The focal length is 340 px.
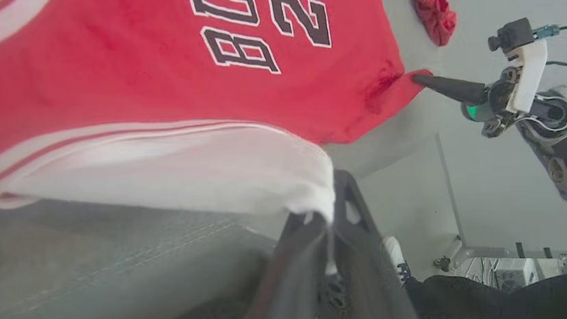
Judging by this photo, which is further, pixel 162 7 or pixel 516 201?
pixel 516 201

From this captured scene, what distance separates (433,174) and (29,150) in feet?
3.709

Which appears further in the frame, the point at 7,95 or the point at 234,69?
the point at 234,69

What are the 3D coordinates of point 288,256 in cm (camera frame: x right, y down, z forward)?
(0.1, 2.1, 7.4)

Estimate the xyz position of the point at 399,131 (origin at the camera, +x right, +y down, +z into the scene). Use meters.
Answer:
(0.167, -0.040, 0.469)

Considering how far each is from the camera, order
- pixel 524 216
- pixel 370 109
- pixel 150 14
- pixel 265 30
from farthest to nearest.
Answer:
pixel 524 216 > pixel 370 109 > pixel 265 30 > pixel 150 14

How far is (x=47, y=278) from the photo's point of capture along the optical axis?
177mm

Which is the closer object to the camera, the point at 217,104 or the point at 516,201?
the point at 217,104

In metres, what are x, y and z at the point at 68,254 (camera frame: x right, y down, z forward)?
(-0.107, 0.048, 0.183)

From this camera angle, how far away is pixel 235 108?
0.784ft

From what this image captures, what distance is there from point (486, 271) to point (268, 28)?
1.288 m

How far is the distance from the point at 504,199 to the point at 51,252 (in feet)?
3.911

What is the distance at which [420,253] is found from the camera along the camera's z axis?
97.5 cm

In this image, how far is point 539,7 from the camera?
3.013ft

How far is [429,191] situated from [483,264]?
369 millimetres

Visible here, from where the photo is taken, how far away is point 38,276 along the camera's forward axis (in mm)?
174

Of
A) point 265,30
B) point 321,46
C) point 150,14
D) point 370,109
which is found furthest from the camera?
point 370,109

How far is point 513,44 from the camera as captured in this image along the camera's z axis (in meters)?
0.329

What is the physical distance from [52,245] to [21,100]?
2.77 inches

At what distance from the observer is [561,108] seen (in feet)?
1.205

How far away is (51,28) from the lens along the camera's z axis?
0.166m

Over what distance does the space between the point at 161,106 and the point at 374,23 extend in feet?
0.971

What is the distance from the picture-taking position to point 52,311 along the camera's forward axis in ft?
0.582
